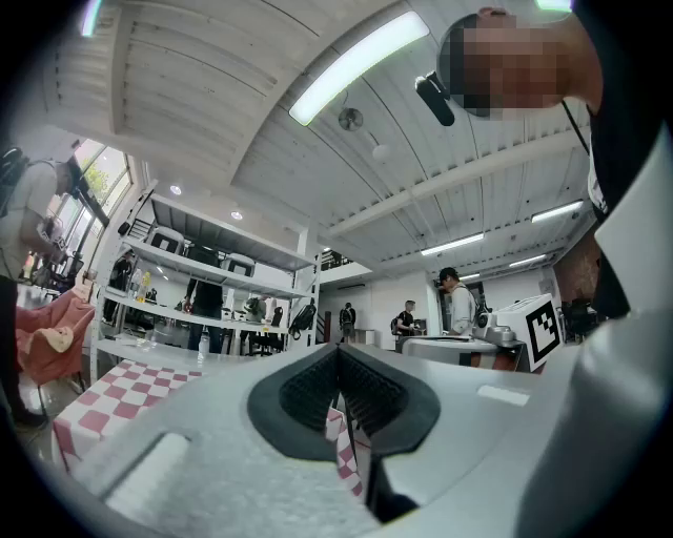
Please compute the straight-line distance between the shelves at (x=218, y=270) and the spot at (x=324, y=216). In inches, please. 84.1 in
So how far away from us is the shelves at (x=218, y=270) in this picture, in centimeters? 122.1 cm
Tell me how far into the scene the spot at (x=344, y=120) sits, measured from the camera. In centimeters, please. 106.4 cm
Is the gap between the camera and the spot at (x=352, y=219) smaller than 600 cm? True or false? True
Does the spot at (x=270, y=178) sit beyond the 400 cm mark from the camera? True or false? False
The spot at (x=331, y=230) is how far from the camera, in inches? 123.4 in
